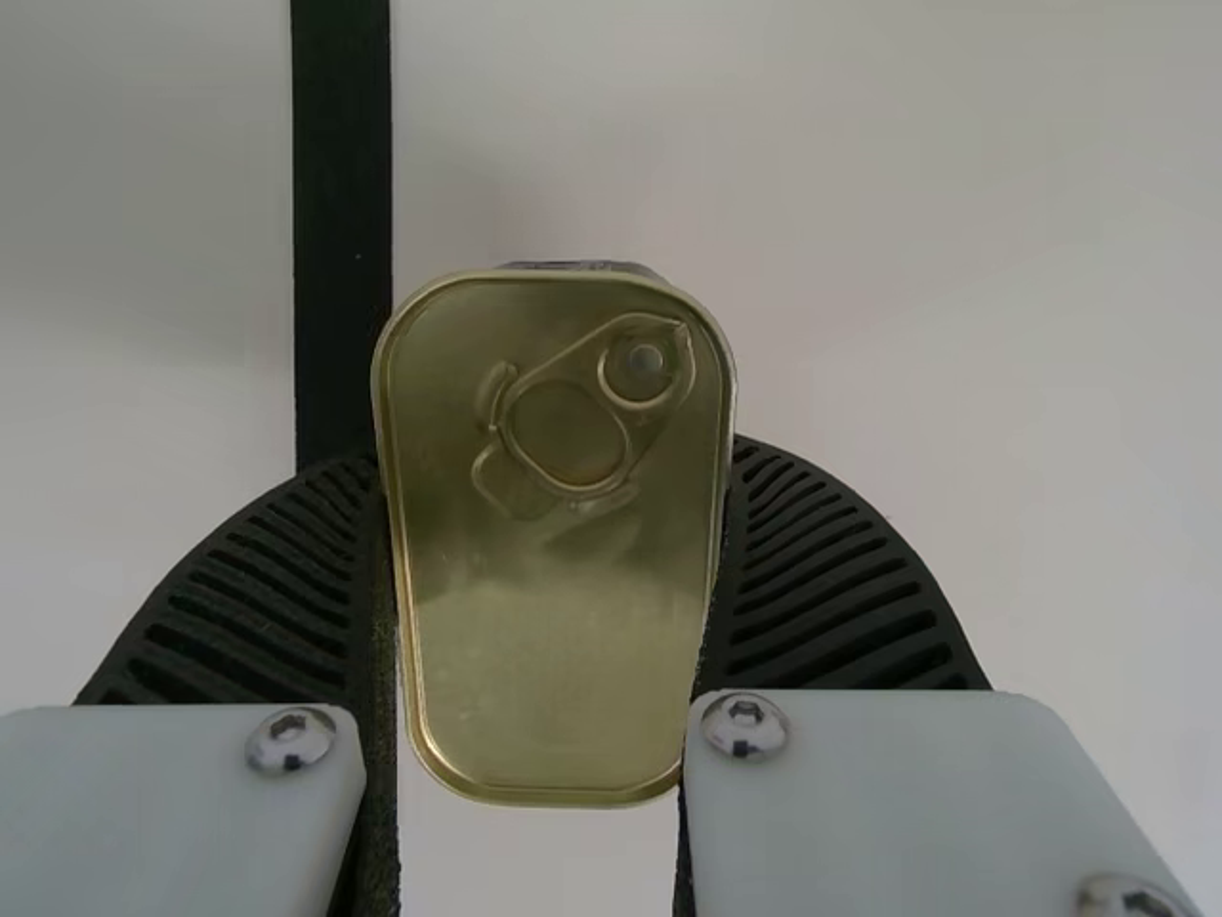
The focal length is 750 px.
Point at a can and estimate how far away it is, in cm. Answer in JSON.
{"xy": [554, 396], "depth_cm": 10.6}
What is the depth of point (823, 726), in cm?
6.4
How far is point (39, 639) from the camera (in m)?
0.185
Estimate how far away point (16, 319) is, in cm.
18.2
